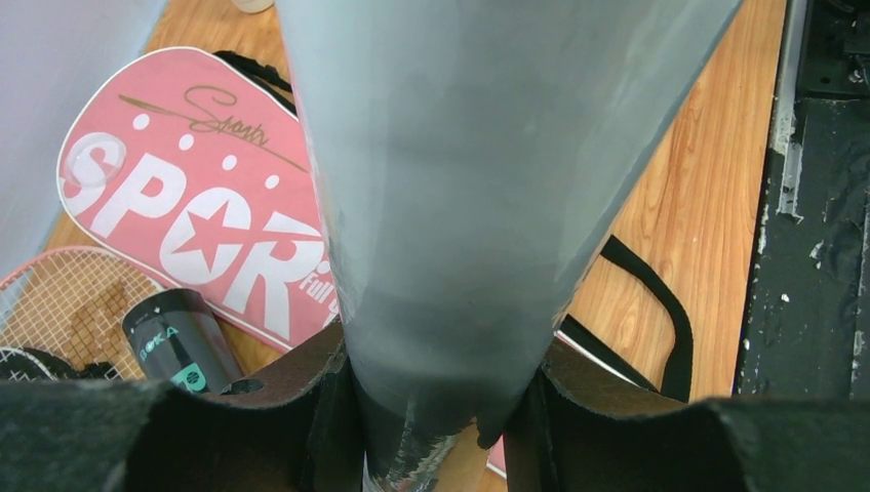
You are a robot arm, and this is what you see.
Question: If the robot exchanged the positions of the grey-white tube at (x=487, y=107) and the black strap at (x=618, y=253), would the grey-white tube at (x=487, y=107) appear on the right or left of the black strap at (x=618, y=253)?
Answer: right

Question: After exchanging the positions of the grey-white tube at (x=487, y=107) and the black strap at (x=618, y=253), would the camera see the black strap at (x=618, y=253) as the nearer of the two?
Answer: yes

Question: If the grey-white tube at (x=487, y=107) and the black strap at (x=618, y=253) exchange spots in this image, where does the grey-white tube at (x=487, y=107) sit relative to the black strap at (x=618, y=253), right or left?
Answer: right

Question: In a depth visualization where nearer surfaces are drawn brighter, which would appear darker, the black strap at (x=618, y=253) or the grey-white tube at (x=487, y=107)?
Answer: the black strap

